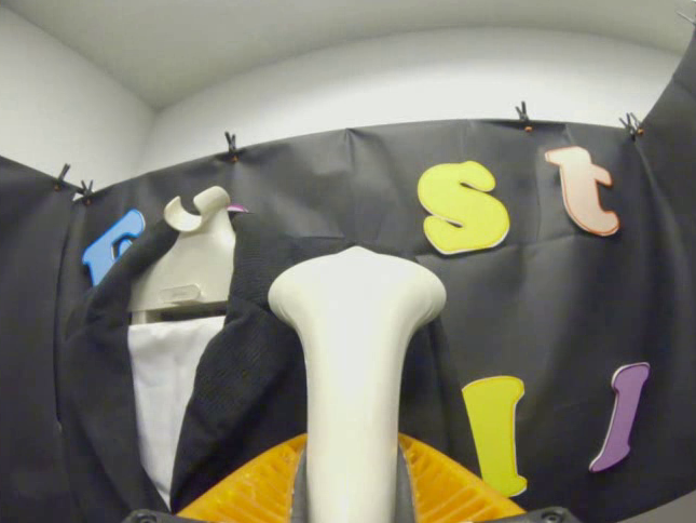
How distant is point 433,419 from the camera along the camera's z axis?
20.3cm

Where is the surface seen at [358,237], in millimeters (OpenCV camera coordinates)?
(23, -60, 739)

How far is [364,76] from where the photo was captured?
1.168 metres

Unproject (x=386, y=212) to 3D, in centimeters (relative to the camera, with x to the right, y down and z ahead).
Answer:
(8.4, -12.4, 75.2)

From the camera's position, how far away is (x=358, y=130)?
870 mm

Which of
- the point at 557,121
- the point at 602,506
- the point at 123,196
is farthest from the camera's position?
the point at 123,196

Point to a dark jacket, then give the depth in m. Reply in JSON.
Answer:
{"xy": [244, 379], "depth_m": 0.208}

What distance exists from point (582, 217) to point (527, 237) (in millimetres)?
163

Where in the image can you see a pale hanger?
(190, 259)

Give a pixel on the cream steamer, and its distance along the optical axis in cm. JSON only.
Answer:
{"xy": [352, 421], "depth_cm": 10.6}

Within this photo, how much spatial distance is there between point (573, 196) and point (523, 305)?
33.9 cm

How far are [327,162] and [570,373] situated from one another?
78.1 cm

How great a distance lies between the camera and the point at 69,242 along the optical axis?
81.6 centimetres

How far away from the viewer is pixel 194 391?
0.207 meters

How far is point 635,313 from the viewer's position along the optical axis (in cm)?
56.7

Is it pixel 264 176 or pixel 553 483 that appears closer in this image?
pixel 553 483

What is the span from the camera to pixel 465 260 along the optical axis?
0.681 meters

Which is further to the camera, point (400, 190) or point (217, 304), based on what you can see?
point (400, 190)

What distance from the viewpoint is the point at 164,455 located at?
0.696 feet

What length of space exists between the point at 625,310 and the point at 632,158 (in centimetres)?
52.2
